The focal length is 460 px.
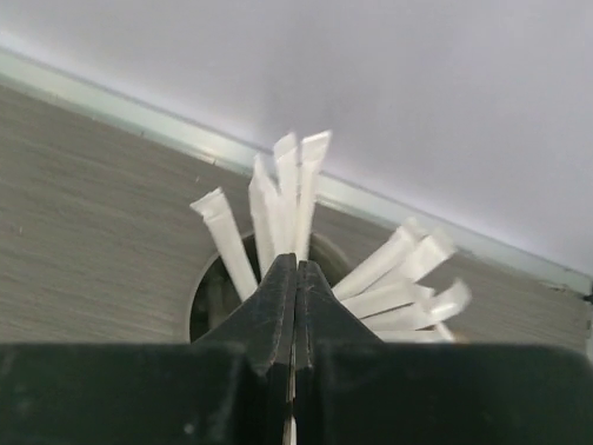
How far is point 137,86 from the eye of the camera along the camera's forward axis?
0.42 meters

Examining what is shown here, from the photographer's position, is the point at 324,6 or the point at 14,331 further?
the point at 14,331

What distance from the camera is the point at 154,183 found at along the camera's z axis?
15.91 inches

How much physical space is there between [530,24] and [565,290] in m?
0.37

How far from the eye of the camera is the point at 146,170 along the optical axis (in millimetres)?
405

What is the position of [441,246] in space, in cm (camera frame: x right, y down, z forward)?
(7.0, 1.2, 22.2)

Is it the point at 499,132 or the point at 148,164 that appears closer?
the point at 499,132

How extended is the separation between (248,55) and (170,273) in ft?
0.61

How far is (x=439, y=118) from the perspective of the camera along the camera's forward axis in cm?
34.7

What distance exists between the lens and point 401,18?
0.891 feet

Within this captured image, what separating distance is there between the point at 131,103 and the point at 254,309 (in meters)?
0.38

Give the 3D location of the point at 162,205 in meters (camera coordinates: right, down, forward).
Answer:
(-0.116, -0.015, 0.400)

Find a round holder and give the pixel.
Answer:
[206, 293]

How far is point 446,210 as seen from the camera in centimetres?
47.7

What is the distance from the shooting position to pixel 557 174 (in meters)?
0.37

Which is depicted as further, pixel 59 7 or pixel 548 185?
pixel 548 185

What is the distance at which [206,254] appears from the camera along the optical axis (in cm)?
39.9

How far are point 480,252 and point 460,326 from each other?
9.1cm
